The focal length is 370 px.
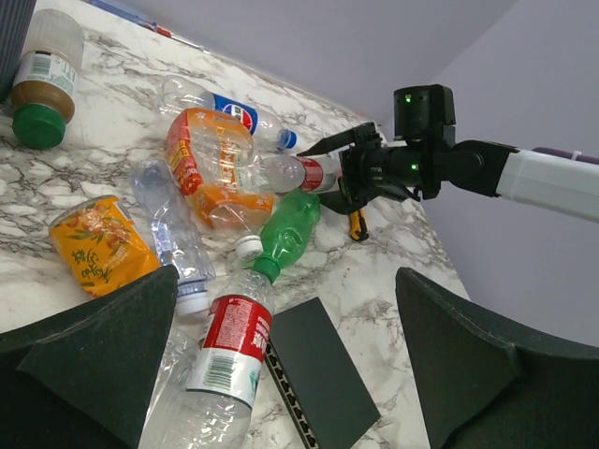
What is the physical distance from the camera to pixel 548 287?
0.727 meters

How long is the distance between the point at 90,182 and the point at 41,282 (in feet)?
0.392

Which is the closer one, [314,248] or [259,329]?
[259,329]

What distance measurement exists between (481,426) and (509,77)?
925mm

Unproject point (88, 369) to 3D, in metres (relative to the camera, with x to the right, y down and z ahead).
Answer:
(-0.051, 0.034, 0.087)

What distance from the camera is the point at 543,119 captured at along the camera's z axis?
0.755 m

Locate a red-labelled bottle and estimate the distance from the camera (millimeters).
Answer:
[229,351], 309 millimeters

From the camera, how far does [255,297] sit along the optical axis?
0.352 m

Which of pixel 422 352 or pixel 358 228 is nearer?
pixel 422 352

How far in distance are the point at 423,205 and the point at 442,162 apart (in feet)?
1.744

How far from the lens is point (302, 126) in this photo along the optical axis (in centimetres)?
73.4

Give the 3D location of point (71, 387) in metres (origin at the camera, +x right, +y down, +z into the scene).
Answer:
(-0.051, 0.035, 0.081)

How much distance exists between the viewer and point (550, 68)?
75.1 cm

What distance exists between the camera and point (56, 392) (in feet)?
0.250

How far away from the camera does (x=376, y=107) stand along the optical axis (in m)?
0.972

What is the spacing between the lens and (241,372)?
304 millimetres

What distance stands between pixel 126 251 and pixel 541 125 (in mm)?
820
